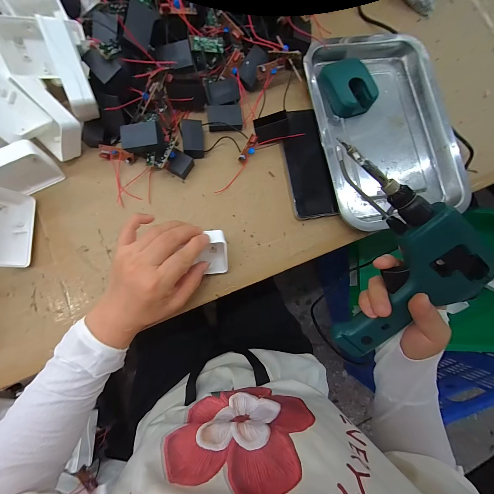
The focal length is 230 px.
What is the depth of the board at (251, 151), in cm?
33.7
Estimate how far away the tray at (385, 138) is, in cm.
35.9
